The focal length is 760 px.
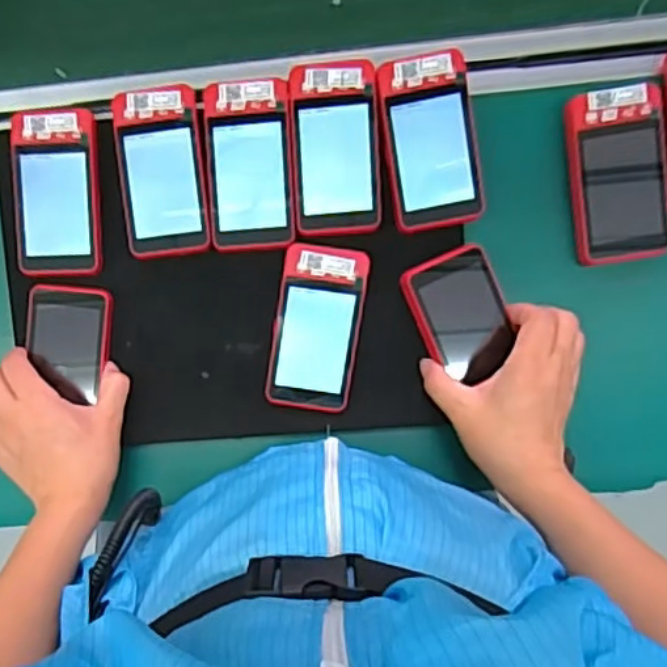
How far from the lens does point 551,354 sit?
1.816ft

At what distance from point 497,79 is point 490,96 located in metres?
0.014

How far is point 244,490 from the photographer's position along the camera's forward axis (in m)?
0.440

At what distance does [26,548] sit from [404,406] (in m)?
0.296

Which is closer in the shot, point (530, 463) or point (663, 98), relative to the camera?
point (530, 463)

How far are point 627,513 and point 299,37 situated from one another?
176.6cm

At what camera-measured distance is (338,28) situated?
0.615m

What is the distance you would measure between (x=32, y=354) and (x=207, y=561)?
26.7cm

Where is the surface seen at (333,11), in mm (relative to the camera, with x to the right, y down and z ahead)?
(-4, -239, 611)

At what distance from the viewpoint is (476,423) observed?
54.5 cm

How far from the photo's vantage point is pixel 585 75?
1.994ft

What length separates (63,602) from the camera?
449mm

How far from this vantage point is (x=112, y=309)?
0.575m

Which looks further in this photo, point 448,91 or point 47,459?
point 448,91

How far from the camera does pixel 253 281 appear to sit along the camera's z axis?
22.85 inches

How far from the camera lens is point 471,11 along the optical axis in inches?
23.96

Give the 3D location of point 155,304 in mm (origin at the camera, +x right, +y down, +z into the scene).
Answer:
(-139, -22, 582)

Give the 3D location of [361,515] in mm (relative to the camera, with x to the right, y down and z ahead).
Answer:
(13, 95, 393)

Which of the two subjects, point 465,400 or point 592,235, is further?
point 592,235

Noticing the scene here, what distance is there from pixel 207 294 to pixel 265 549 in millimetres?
256

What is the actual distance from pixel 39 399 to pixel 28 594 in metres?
0.140

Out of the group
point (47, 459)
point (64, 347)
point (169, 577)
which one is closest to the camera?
point (169, 577)

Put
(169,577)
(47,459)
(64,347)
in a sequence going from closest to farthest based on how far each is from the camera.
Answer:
(169,577), (47,459), (64,347)
